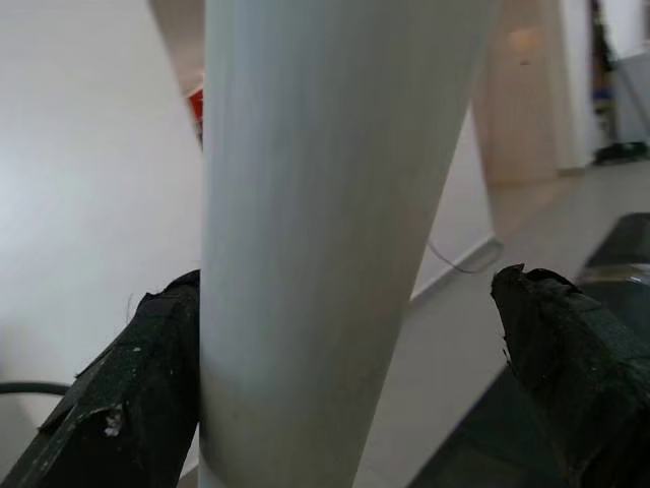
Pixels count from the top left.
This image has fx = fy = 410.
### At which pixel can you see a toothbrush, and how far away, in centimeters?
no toothbrush visible

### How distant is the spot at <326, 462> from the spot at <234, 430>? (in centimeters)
2.0 cm

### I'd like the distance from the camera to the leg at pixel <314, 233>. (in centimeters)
5.5 cm

